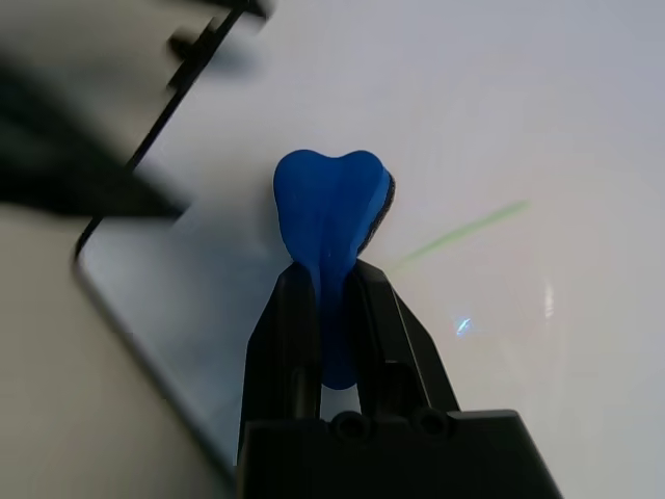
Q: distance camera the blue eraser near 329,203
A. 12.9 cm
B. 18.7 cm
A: A.
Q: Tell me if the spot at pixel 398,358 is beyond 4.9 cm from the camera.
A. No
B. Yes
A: B.
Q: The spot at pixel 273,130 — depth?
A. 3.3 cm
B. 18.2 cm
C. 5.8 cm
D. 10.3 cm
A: B.
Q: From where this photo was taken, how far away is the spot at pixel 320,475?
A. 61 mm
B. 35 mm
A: A.
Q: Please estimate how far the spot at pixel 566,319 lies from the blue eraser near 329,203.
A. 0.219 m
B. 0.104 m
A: B.
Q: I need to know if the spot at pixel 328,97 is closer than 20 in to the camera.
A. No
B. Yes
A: B.
